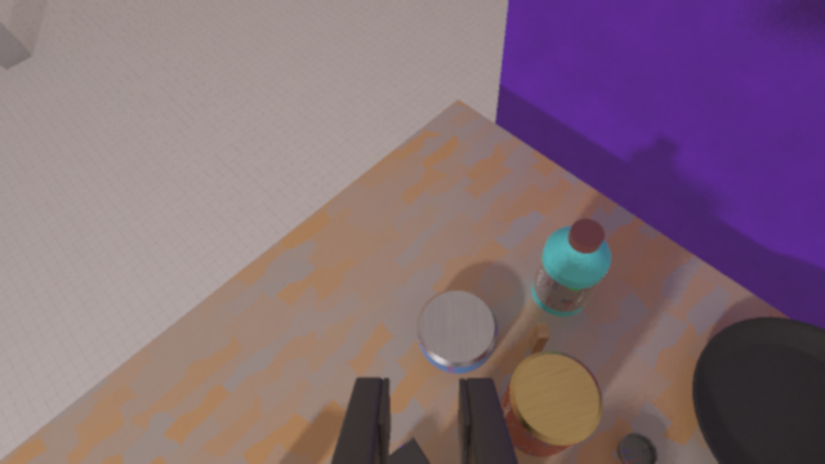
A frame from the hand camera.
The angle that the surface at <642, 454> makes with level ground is 1°.
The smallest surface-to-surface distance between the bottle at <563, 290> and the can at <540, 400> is 2.9 inches.
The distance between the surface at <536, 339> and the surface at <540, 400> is 3.8 inches.
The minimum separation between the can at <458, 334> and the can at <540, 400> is 1.4 inches.
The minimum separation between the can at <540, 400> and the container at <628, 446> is 1.6 inches.
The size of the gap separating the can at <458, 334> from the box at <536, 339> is 1.4 inches.
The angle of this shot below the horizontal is 60°.
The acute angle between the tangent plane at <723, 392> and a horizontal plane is 0°.
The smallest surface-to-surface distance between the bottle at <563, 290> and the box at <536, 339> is 1.4 inches.
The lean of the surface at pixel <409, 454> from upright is 90°.
